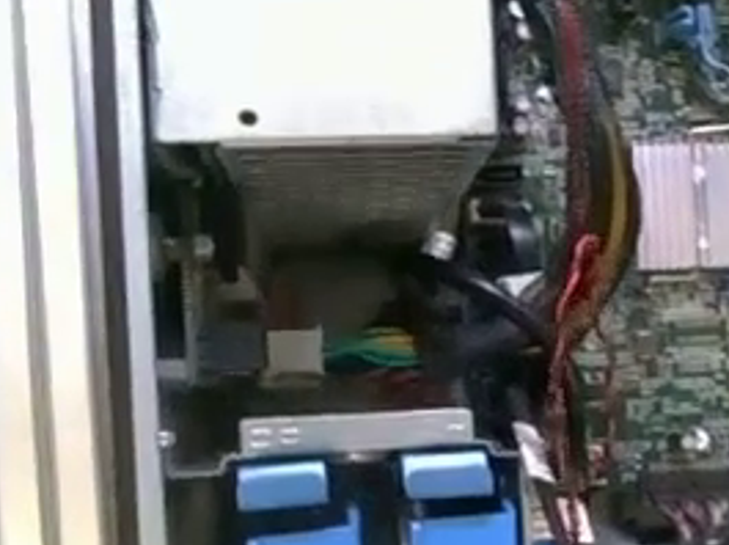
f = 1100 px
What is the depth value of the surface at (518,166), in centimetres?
34.5cm
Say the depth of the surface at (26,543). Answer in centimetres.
35.4cm
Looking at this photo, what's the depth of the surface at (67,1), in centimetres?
37.7cm
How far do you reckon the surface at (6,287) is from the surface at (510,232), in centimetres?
16.3cm
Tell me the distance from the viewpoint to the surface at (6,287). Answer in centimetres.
36.5cm
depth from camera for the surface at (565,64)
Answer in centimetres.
28.5cm
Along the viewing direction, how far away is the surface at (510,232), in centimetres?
32.2cm
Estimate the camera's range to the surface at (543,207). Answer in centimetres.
34.9cm
